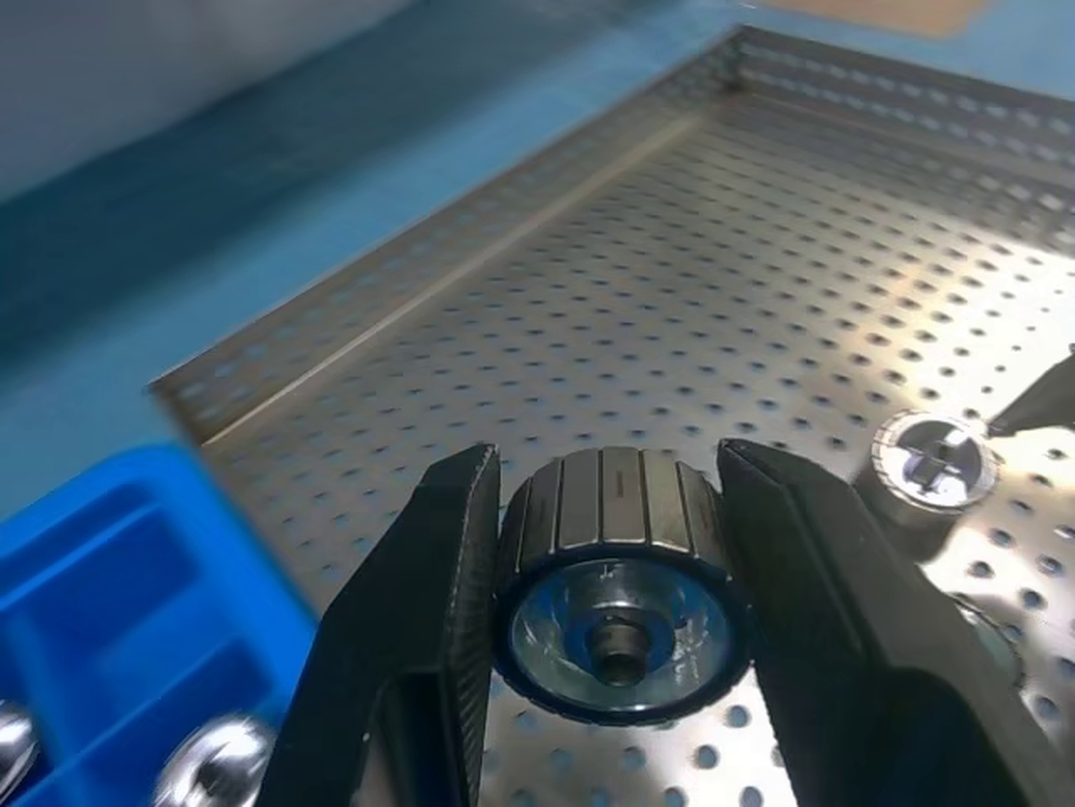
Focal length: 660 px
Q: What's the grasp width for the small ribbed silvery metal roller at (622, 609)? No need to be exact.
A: approx. 0.03 metres
